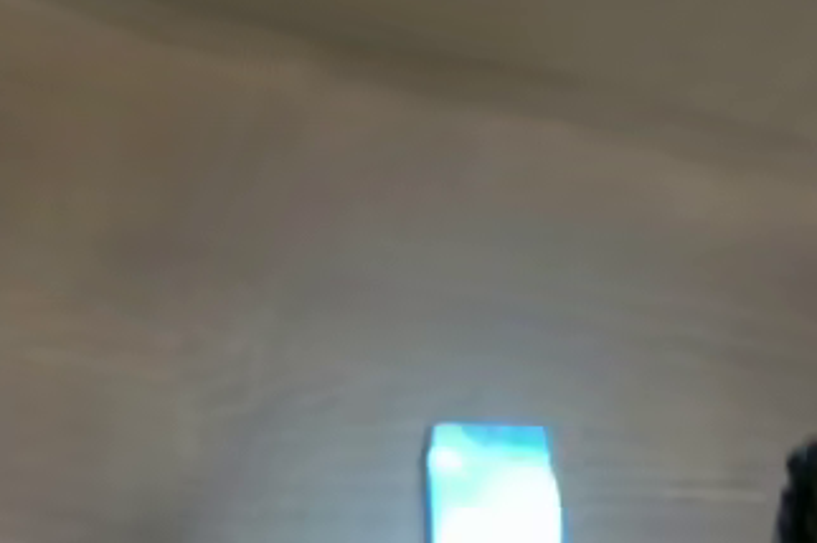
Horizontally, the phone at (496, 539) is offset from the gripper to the right.
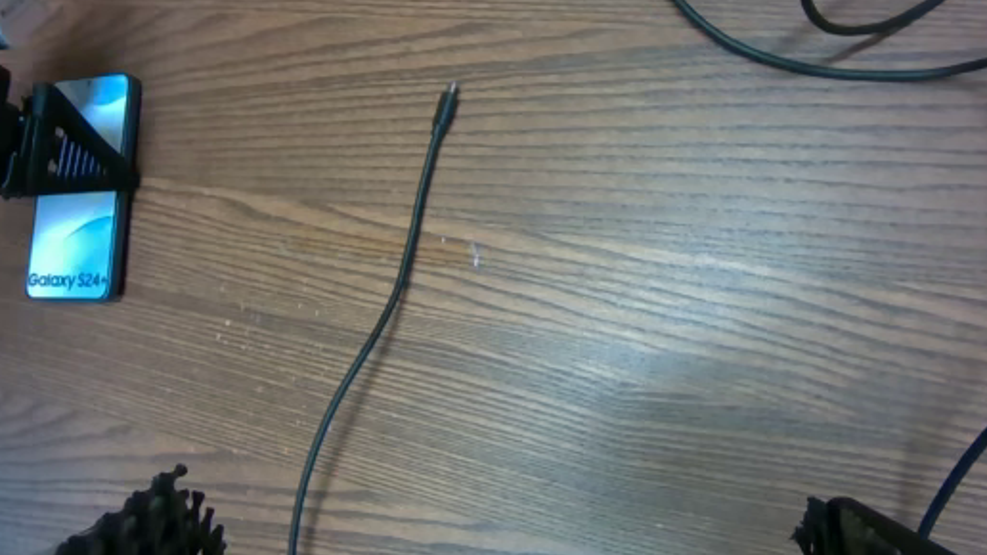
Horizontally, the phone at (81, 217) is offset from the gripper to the left.
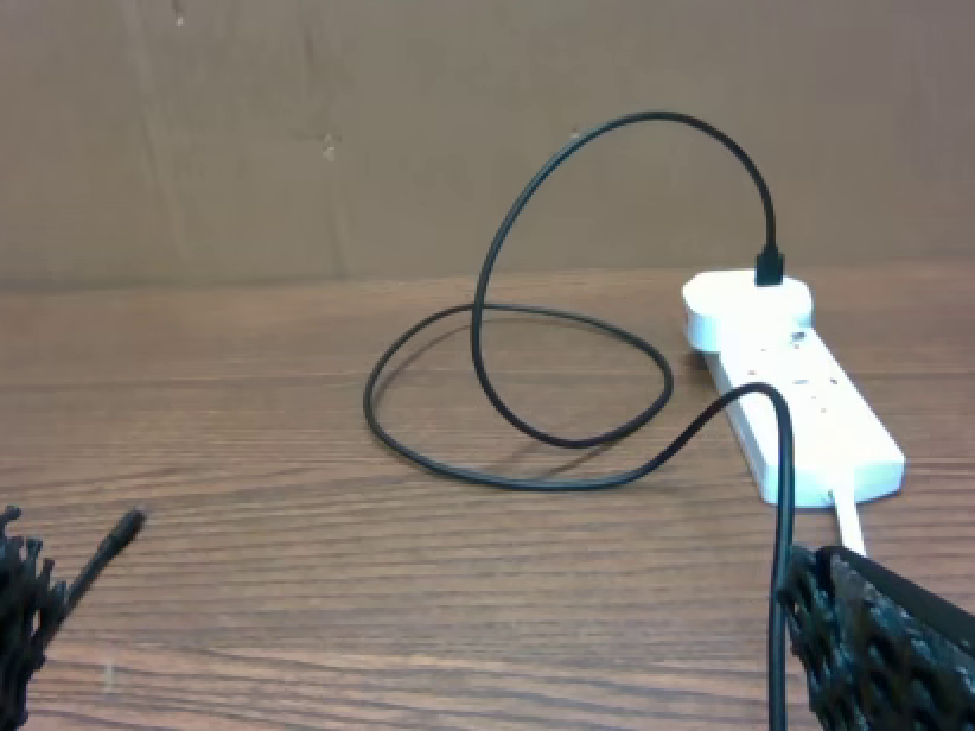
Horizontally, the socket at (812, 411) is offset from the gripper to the right.
